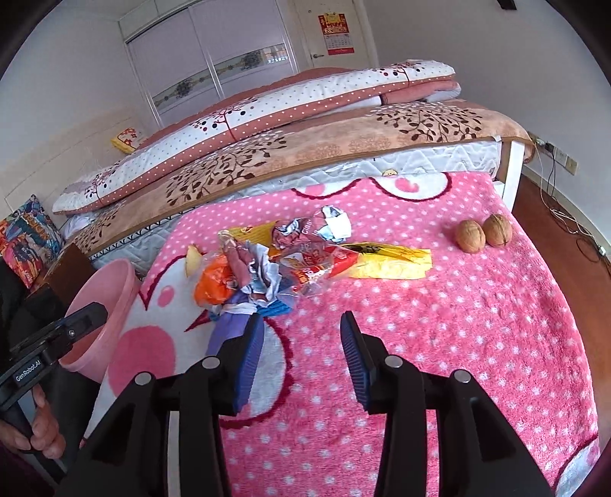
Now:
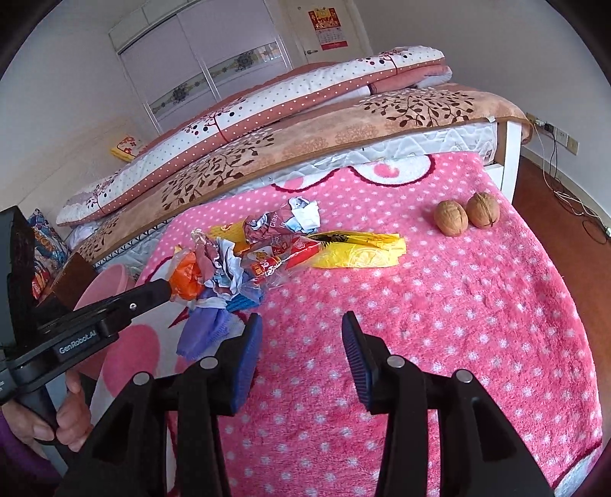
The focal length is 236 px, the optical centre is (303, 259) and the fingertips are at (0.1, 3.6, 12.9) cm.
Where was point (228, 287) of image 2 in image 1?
[263, 293]
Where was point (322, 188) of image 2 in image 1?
[345, 197]
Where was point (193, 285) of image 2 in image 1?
[221, 289]
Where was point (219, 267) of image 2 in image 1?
[253, 272]
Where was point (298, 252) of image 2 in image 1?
[340, 261]
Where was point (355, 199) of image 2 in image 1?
[378, 211]
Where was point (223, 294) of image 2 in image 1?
[257, 300]
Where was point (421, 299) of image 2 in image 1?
[446, 310]
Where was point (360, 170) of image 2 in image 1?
[382, 183]
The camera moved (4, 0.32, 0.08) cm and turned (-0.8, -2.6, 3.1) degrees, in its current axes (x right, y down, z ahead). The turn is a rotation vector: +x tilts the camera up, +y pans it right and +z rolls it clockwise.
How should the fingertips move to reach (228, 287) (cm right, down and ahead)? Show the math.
Match in image 1: (263, 293)
Lens distortion: small
With the camera's turn undone = (263, 293) rotated by (0.8, 2.6, -3.1) degrees = (276, 291)
Disparity in x = 276 - 228 = 48 px
Pixels from centre = 276 - 303 = -27 px
Depth = (focal length * move right - pixels from centre * move ahead) / disparity = (236 * 4 - (-27) * 0.08) / 48 = (944 - (-2.16)) / 48 = 946.16 / 48 = 19.7 cm
Right of the camera: about -6.5 cm
Down from the camera: about 2.4 cm
From the fingertips = (right, down, depth) - fingertips = (-6.5, 2.4, 19.7) - (0.1, 3.6, 12.9) = (-6.6, -1.2, 6.8) cm
Between the fingers? no
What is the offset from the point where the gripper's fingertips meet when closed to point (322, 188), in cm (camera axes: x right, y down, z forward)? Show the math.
Match in image 1: (345, 197)
Lens distortion: small
With the camera's turn undone = (345, 197) rotated by (0.8, 2.6, -3.1) degrees = (353, 190)
Disparity in x = 353 - 322 = 31 px
Pixels from centre = 353 - 303 = 50 px
Depth = (focal length * move right - pixels from centre * move ahead) / disparity = (236 * 4 - 50 * 0.08) / 31 = (944 - 4) / 31 = 940 / 31 = 30.3 cm
Right of the camera: about 2.5 cm
Down from the camera: about -9.5 cm
From the fingertips = (right, down, depth) - fingertips = (2.5, -9.5, 30.3) - (0.1, 3.6, 12.9) = (2.4, -13.1, 17.4) cm
Between the fingers? no
